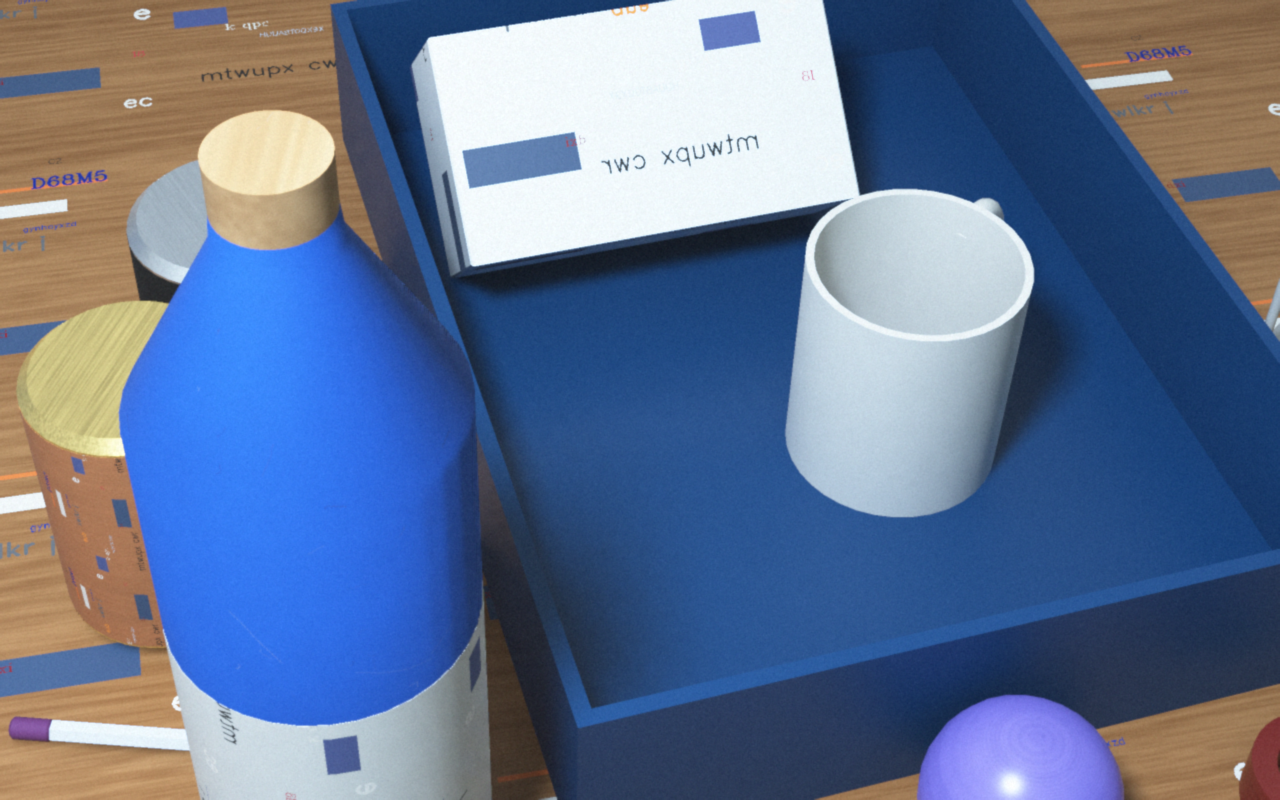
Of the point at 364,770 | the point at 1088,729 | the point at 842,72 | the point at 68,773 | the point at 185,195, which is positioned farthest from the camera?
the point at 842,72

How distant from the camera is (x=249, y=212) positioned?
449 millimetres

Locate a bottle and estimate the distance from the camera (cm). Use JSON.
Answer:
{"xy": [310, 497], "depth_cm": 47.9}

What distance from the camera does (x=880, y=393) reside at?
751mm

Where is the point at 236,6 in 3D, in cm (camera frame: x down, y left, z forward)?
(-19.7, 20.2, 102.6)

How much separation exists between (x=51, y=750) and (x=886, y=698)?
0.29 m

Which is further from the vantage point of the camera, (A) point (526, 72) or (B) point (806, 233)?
(B) point (806, 233)

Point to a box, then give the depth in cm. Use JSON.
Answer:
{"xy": [630, 128], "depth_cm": 84.0}

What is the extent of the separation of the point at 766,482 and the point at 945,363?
0.10 meters

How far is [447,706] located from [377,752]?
23 millimetres

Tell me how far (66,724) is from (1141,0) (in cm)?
65.2

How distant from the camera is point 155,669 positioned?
73.9 cm

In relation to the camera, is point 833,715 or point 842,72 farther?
point 842,72

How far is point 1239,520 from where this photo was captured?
2.625 ft

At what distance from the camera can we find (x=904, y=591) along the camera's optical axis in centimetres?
77.0

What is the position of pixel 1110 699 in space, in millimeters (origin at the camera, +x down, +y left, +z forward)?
(105, -165, 720)

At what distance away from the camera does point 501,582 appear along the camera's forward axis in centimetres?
73.4

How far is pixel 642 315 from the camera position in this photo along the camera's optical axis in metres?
0.87

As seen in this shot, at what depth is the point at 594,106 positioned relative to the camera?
0.84 meters
